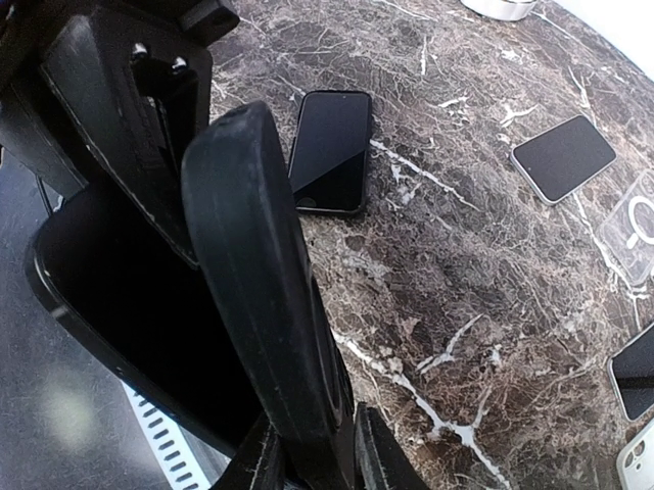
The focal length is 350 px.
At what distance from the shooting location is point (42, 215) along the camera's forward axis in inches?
14.53

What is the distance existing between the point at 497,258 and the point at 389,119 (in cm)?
17.9

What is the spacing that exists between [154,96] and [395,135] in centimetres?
28.1

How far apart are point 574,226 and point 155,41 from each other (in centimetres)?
36.2

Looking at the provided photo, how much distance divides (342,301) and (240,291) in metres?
0.239

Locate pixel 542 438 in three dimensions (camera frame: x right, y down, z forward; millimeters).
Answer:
(187, 161, 220)

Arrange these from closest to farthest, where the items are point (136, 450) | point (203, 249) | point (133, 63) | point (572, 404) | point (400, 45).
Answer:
point (203, 249)
point (133, 63)
point (572, 404)
point (136, 450)
point (400, 45)

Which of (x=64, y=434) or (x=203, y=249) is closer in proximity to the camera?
(x=203, y=249)

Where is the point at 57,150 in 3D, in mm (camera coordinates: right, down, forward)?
(-70, -26, 74)

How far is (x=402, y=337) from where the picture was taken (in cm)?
26.9

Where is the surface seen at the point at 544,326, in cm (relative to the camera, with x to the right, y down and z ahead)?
(19.6, 6.9, 25.4)

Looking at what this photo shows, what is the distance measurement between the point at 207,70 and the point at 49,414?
1.269ft

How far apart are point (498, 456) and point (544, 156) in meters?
0.287

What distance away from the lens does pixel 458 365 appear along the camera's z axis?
0.255 metres

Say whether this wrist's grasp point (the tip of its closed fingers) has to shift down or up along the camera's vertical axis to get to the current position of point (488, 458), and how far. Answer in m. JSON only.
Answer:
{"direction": "down", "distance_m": 0.119}

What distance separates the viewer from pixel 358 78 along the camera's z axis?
1.239ft

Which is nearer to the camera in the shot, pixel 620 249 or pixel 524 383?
pixel 524 383

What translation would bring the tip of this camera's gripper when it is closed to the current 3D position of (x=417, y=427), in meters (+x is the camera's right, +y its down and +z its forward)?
(0.078, 0.090, 0.147)

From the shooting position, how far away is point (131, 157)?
76 millimetres

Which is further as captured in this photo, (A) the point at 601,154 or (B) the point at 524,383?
(A) the point at 601,154

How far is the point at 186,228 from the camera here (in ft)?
0.297

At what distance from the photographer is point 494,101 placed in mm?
345

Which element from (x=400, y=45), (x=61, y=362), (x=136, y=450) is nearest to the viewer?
(x=136, y=450)

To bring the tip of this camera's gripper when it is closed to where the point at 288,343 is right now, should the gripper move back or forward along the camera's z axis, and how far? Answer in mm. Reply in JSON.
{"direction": "back", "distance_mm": 35}

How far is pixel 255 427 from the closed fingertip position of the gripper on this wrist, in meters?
0.023

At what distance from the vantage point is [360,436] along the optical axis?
7.5 cm

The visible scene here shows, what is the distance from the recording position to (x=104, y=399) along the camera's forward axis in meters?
0.274
